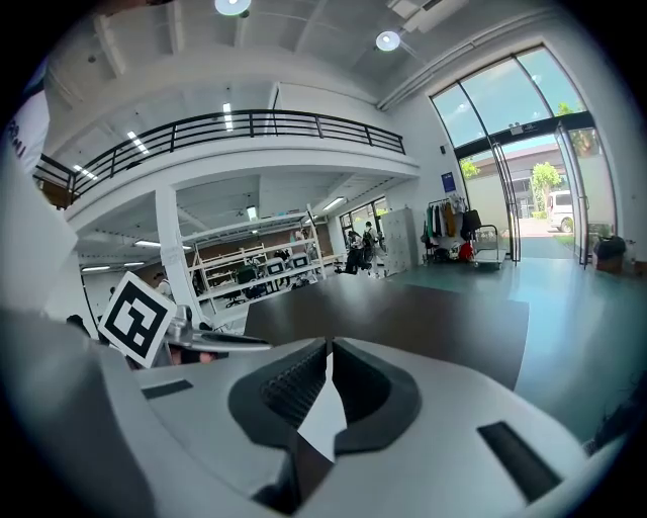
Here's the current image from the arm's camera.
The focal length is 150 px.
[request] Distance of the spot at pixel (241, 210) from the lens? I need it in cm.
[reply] 339.1cm.
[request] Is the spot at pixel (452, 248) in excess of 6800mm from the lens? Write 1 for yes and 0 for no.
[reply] 0
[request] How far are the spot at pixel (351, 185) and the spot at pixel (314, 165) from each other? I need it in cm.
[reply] 231.6cm.
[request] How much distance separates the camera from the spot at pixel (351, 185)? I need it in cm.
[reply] 422.0cm.
